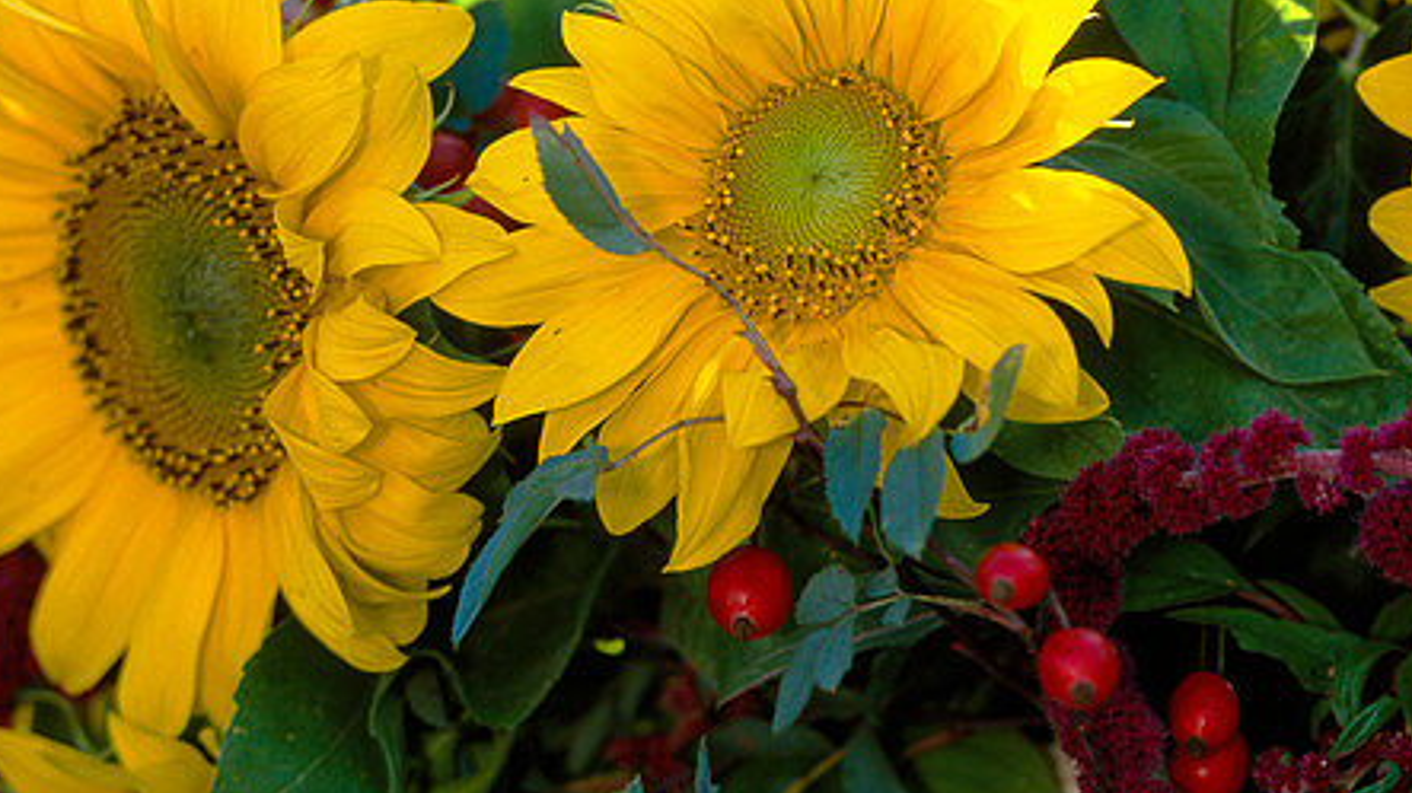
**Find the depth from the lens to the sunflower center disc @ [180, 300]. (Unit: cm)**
90.3

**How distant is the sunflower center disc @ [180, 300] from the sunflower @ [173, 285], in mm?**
3

